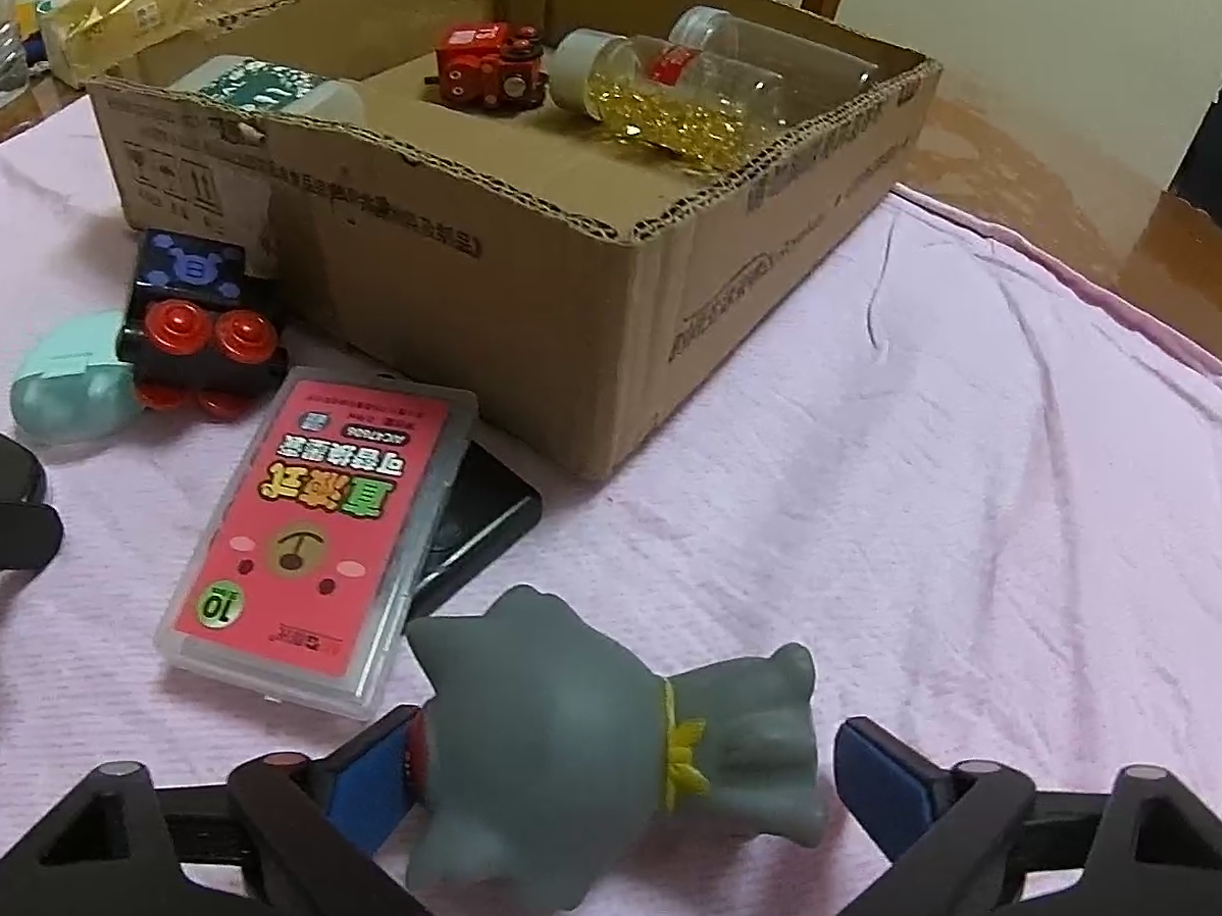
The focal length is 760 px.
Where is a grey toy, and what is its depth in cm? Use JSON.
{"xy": [549, 751], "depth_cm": 11.2}
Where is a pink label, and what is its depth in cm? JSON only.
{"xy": [289, 580], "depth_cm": 15.6}
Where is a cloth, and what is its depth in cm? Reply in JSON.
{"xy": [1019, 516], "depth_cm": 21.0}
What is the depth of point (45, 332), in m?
0.217
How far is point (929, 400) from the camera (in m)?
0.235
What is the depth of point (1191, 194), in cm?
247.6
